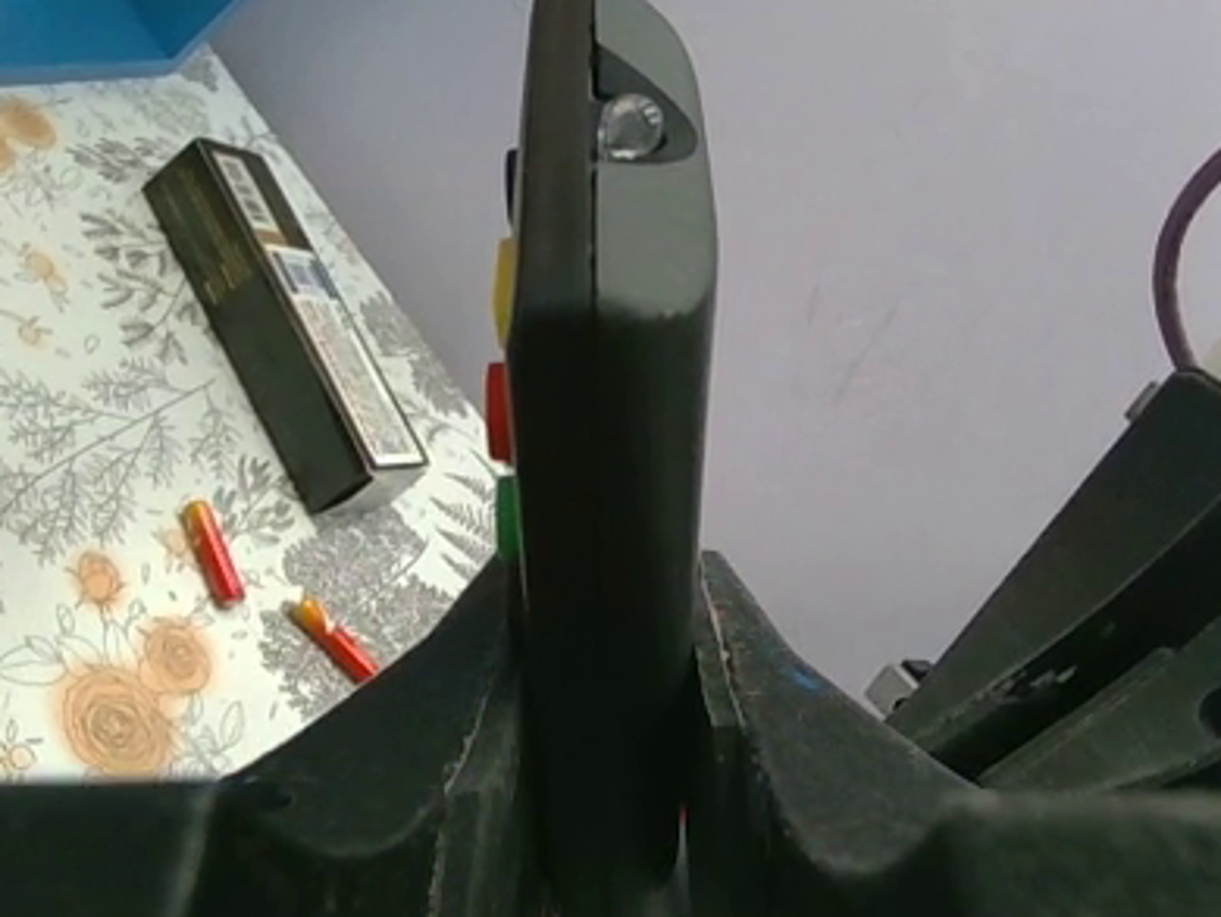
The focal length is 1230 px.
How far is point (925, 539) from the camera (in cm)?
75.1
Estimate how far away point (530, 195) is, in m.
0.079
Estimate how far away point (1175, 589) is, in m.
0.200
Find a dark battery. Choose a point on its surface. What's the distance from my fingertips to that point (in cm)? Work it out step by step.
Where the fingertips would meet: at (618, 573), depth ≈ 14.9 cm
Dark battery: at (317, 389), depth ≈ 54.7 cm
Ahead = object depth - fingertip depth = 54.7 - 14.9 = 39.8 cm
Right of the fingertips ≈ -13.7 cm
Down from the fingertips ≈ -3.4 cm
Distance = sqrt(ahead^2 + right^2 + down^2) = sqrt(39.8^2 + (-13.7)^2 + (-3.4)^2) = 42.2 cm
